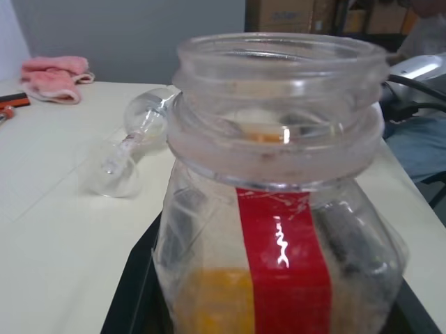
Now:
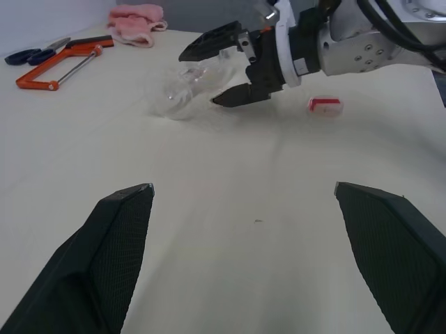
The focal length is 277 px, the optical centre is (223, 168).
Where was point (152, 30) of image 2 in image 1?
[76, 83]
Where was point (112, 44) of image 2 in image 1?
[28, 103]
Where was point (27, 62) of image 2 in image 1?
out of view
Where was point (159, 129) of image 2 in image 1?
[97, 214]
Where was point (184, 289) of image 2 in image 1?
out of view
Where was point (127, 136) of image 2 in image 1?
[54, 230]
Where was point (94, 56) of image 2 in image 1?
[4, 119]
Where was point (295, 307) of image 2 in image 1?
out of view
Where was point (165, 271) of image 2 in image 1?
out of view
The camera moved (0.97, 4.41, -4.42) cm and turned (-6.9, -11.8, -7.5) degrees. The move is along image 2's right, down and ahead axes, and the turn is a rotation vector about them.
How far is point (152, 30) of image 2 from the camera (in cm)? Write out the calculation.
In image 1: (76, 83)
Lens distortion: small
Corrected for the turn = (76, 83) rotated by (6.9, 11.8, 7.5) degrees = (151, 39)
Parallax in y = 39 - 30 = 9 px, too small to triangulate
Depth by eye ≈ 68.2 cm
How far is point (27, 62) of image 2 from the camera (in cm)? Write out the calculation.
In image 1: out of view, so can't triangulate
Depth by eye ≈ 50.7 cm
